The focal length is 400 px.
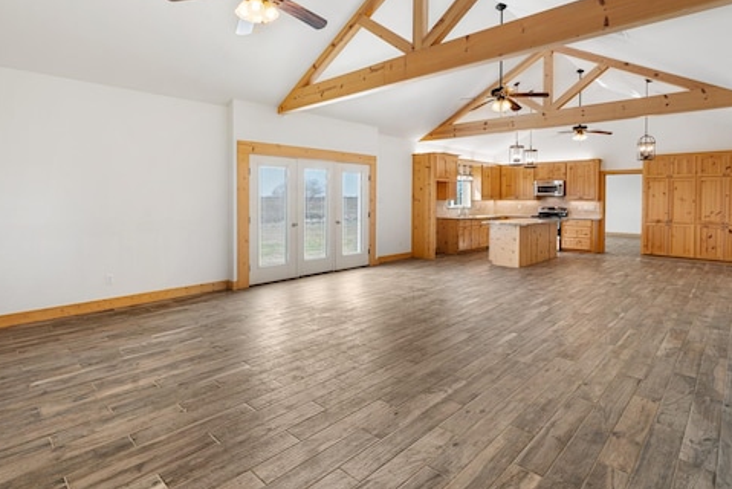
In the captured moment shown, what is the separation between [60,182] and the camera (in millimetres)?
4593

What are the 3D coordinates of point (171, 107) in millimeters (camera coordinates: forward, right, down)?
(5487, -2777, -1963)

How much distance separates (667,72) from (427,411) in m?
6.45

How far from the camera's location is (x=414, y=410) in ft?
9.04

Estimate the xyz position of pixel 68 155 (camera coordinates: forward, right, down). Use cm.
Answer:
(461, -359, -108)

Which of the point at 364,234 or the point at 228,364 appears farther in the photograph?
the point at 364,234

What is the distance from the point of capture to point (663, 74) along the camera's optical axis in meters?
6.35

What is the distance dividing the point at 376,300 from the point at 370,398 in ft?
8.90

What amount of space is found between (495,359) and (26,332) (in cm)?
472

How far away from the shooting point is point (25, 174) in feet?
14.2

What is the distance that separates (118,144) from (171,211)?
3.67 feet

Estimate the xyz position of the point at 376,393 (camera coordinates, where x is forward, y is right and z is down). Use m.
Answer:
(2.97, 0.07, 1.05)

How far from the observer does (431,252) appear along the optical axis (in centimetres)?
960

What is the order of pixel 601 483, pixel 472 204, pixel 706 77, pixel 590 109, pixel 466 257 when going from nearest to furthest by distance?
pixel 601 483 < pixel 706 77 < pixel 590 109 < pixel 466 257 < pixel 472 204

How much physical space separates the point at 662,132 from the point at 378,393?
1034 centimetres

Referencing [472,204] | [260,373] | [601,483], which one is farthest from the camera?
[472,204]

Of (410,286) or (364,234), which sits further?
(364,234)

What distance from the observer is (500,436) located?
248cm

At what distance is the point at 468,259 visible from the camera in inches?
373

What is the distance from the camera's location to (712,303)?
18.6 ft

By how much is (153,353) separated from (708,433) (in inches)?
160

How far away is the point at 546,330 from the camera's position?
14.4ft
